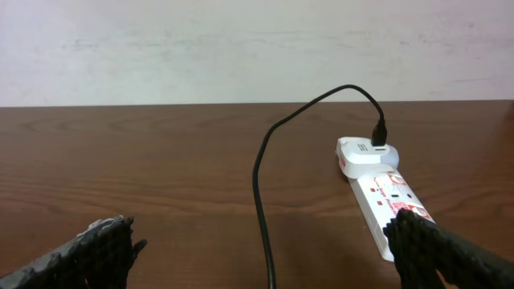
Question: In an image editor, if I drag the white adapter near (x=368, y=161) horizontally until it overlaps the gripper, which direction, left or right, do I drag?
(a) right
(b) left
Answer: (b)

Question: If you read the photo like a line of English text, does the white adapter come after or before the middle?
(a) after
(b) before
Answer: (a)

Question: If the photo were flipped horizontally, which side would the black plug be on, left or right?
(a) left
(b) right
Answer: (a)

